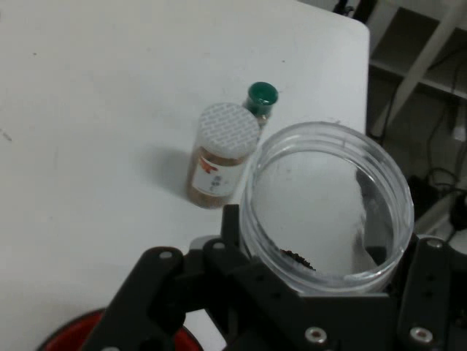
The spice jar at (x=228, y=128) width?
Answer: 5.5 cm
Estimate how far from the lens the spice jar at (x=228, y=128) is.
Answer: 44.4 cm
